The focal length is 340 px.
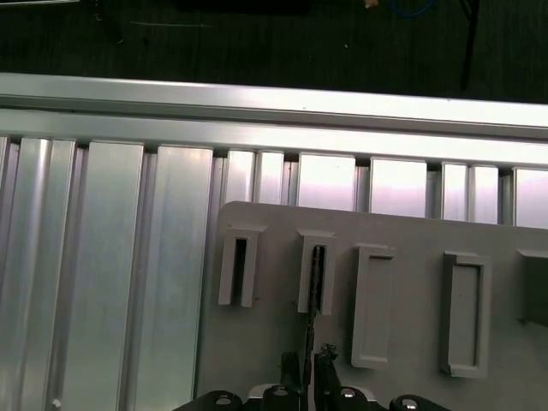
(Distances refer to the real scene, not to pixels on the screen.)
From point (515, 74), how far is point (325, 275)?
1180mm

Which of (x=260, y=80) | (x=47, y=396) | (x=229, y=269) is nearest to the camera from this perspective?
(x=229, y=269)

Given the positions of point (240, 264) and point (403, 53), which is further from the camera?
point (403, 53)

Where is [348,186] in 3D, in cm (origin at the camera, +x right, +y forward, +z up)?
(4.1, 18.3, 1.3)

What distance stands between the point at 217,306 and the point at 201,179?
0.07m

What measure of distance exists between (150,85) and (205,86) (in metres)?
0.03

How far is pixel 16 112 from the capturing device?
18.6 cm

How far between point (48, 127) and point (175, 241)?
0.312 feet

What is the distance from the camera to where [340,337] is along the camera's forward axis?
0.17m

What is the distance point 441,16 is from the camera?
1007 millimetres

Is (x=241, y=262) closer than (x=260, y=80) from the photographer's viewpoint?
Yes

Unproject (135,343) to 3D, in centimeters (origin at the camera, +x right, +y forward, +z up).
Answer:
(-7.3, 18.0, -7.1)

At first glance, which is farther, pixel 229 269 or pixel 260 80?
pixel 260 80

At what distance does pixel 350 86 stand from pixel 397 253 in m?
0.91

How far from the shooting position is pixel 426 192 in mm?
187

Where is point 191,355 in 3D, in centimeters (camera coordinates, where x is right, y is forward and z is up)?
(-4.3, 17.8, -7.7)

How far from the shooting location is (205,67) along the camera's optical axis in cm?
99.4

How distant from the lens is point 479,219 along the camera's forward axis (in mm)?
183

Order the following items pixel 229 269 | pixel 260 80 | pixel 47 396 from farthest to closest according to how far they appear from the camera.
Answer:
pixel 260 80
pixel 47 396
pixel 229 269

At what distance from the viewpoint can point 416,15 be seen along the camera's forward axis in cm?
100.6

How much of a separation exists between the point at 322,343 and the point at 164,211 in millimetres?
108

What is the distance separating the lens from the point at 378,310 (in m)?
0.17

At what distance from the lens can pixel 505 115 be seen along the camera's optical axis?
0.18m
